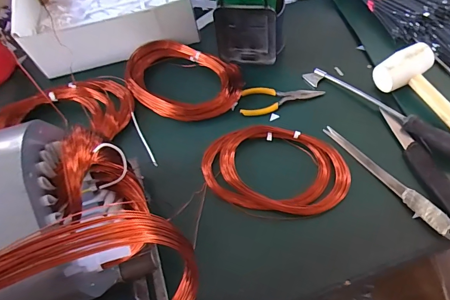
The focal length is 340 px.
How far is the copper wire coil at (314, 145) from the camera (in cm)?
43.5
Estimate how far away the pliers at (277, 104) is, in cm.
49.4
